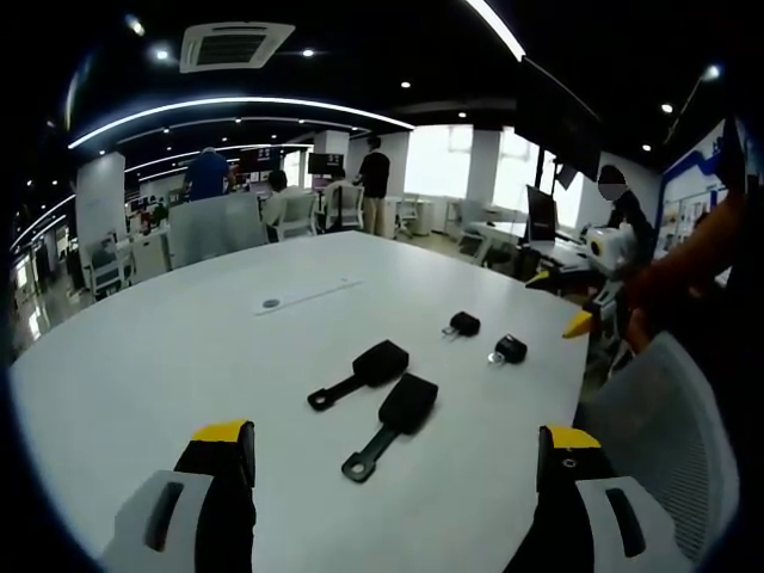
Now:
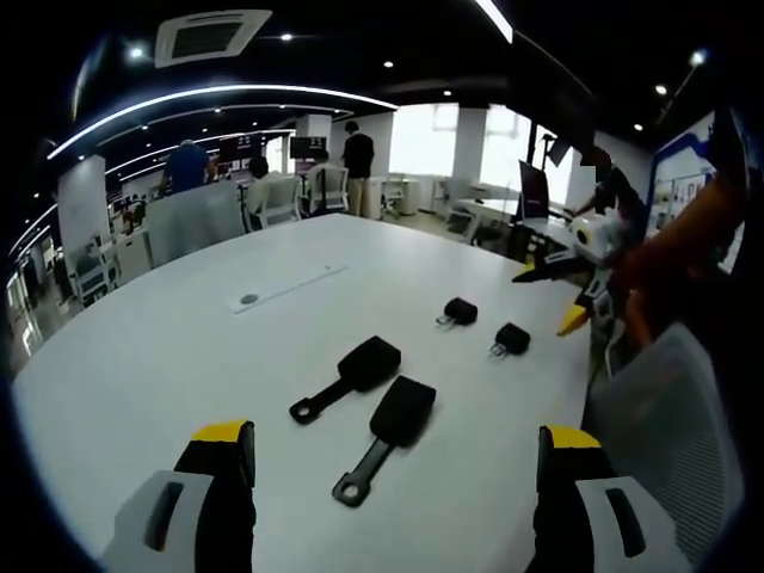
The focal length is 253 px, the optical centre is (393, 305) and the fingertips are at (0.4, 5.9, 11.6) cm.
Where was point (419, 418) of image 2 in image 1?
[422, 409]
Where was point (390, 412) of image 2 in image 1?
[397, 404]
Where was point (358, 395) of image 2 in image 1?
[369, 389]
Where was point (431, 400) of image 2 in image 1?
[434, 395]
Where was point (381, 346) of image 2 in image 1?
[392, 349]
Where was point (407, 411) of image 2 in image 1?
[412, 403]
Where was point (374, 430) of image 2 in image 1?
[381, 418]
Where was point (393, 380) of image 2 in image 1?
[400, 377]
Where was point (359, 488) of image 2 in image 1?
[366, 466]
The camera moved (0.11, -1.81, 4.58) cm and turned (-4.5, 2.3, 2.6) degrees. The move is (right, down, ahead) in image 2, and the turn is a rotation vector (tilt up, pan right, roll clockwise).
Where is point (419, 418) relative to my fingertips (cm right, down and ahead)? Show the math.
In image 1: (422, 409)
Lens distortion: small
With the camera's turn undone = (422, 409) rotated by (4.5, -2.3, -2.6) degrees = (415, 385)
Parallax in y = 385 - 418 = -33 px
Pixels from centre = 385 - 305 = 80 px
Depth = (focal length · move down - pixels from centre · move ahead) / parallax = (253 · (-1.81) - 80 · 4.58) / (-33) = (-457.93 - 366.4) / (-33) = -824.33 / (-33) = 25.0 cm
Right of the camera ≈ 2.8 cm
Down from the camera ≈ 12.0 cm
Offset = (right, down, depth) - fingertips = (2.8, 12.0, 25.0) - (0.4, 5.9, 11.6) = (2.4, 6.1, 13.4) cm
Between the fingers? no
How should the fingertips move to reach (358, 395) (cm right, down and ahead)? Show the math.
In image 1: (369, 389)
Lens distortion: small
With the camera's turn undone = (369, 389) rotated by (4.5, -2.3, -2.6) degrees = (363, 369)
Parallax in y = 369 - 395 = -26 px
Pixels from centre = 369 - 305 = 64 px
Depth = (focal length · move down - pixels from centre · move ahead) / parallax = (253 · (-1.81) - 64 · 4.58) / (-26) = (-457.93 - 293.12) / (-26) = -751.05 / (-26) = 28.9 cm
Right of the camera ≈ -4.2 cm
Down from the camera ≈ 10.8 cm
Offset = (right, down, depth) - fingertips = (-4.2, 10.8, 28.9) - (0.4, 5.9, 11.6) = (-4.6, 4.9, 17.3) cm
Between the fingers? no
